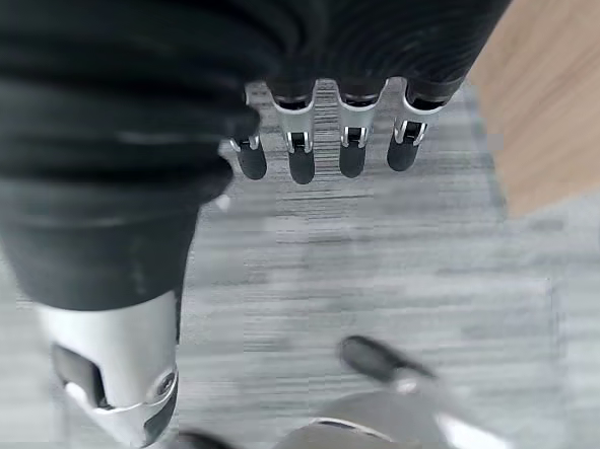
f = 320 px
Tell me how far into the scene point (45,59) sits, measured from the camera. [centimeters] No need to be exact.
4cm
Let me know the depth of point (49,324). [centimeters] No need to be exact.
6cm
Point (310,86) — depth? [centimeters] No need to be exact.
13cm
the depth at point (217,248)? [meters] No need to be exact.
0.59m
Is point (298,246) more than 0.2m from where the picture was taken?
yes
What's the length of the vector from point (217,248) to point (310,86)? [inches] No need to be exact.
20in
